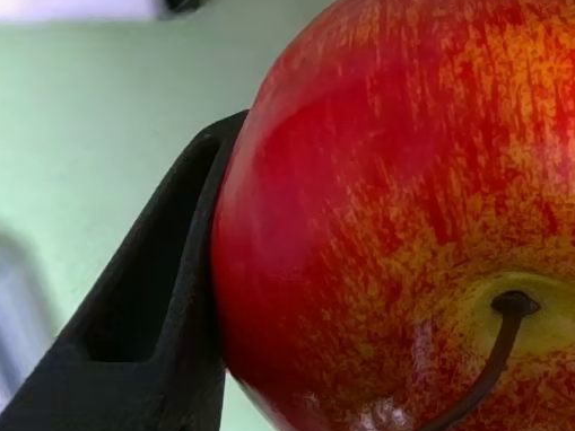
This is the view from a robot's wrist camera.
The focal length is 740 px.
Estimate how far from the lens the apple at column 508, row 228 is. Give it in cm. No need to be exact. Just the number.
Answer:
7
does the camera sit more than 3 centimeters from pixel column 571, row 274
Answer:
Yes.
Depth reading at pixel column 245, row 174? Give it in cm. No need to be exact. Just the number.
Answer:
8
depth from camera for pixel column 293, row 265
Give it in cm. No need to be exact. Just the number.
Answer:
8
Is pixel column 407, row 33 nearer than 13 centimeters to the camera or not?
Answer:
Yes.
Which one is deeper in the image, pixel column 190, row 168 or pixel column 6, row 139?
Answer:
pixel column 6, row 139
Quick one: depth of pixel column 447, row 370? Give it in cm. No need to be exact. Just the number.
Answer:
8
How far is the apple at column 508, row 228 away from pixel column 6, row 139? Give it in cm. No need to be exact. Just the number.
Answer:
14
